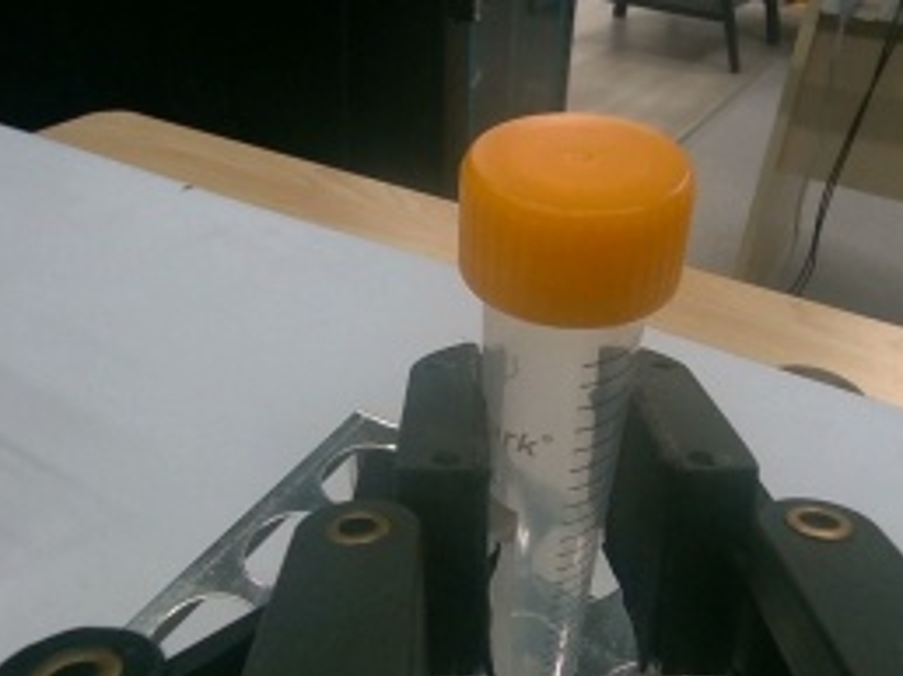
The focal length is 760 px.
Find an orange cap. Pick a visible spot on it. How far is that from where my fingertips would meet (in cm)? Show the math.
Where the fingertips would meet: pixel (549, 464), depth ≈ 11.2 cm
Orange cap: pixel (575, 180), depth ≈ 5.8 cm
Forward = object depth − fingertip depth = 5.8 − 11.2 = -5.4 cm
Right of the fingertips ≈ -0.2 cm
Down from the fingertips ≈ -2.5 cm
Total distance = √(forward² + right² + down²) = √((-5.4)² + (-0.2)² + (-2.5)²) = 6.0 cm
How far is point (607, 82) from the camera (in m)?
2.952
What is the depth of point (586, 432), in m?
0.073
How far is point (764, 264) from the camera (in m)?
1.545
